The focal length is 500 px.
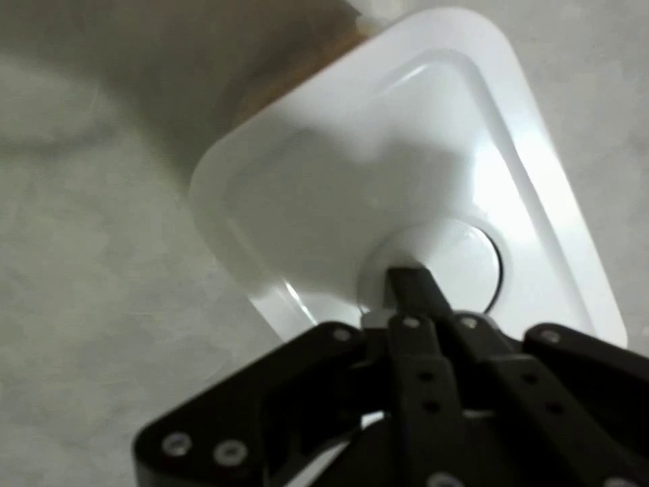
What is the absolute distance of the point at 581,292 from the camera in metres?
0.17

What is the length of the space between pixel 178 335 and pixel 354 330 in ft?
0.92

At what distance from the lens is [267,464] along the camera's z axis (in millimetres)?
94

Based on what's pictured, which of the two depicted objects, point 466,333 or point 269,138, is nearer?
point 466,333

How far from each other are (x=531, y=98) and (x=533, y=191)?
29 mm

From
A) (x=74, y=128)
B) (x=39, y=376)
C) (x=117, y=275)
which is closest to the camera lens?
(x=74, y=128)

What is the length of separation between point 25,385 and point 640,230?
475 millimetres

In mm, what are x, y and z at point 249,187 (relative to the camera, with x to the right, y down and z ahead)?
(-23, -18, 155)

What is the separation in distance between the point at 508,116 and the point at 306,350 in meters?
0.09

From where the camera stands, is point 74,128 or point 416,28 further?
point 74,128

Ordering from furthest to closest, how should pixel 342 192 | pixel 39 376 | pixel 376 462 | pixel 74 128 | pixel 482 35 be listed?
pixel 39 376 → pixel 74 128 → pixel 342 192 → pixel 482 35 → pixel 376 462

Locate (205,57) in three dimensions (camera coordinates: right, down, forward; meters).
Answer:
(-0.069, -0.108, 0.288)

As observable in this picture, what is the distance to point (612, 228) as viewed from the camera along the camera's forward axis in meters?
0.36

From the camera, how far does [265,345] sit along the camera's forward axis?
38.2 cm

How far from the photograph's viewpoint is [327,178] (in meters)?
0.15

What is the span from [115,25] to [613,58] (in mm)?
295

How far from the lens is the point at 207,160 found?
0.15 m

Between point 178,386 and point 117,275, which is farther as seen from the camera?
point 178,386

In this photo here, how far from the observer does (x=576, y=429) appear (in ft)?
0.27

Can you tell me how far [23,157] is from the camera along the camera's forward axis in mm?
305

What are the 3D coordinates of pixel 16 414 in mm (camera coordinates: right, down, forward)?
(-243, 136, 392)

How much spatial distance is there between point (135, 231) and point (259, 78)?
13.1cm

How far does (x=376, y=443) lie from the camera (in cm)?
8.8
